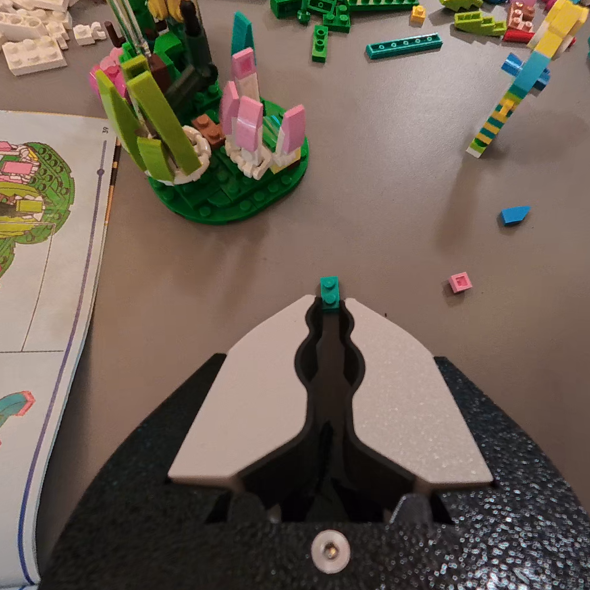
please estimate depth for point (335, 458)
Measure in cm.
12.3 centimeters

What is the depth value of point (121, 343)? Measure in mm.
139 millimeters

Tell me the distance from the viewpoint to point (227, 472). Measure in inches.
2.5 inches

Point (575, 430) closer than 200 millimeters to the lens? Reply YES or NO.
YES

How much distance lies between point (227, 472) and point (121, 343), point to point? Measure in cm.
9.6 centimeters

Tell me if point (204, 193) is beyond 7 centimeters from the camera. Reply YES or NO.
YES

